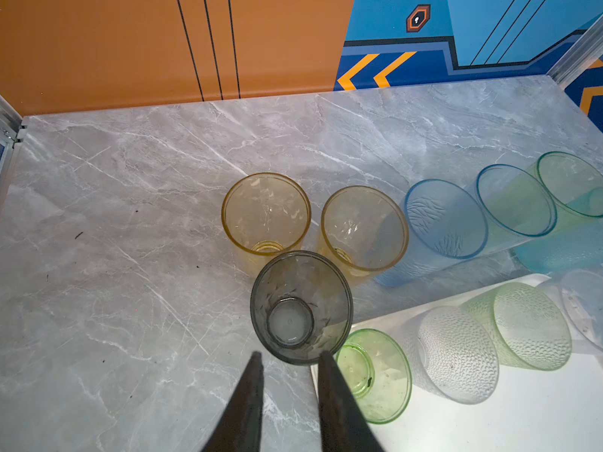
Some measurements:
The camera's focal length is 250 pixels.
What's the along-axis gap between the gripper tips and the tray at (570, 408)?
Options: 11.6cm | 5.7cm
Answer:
11.6cm
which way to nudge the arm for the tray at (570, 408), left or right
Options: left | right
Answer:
right
